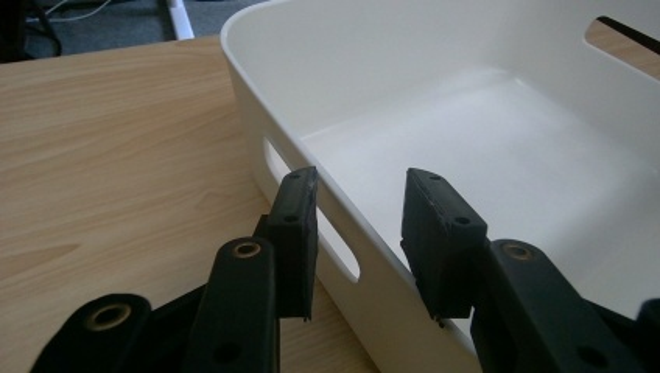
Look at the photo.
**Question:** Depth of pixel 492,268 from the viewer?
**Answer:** 6.7 centimeters

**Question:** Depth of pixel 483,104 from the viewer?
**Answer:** 28.3 centimeters

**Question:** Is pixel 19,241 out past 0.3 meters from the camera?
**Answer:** no

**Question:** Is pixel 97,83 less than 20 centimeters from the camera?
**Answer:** no

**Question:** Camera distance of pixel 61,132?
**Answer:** 23.5 centimeters

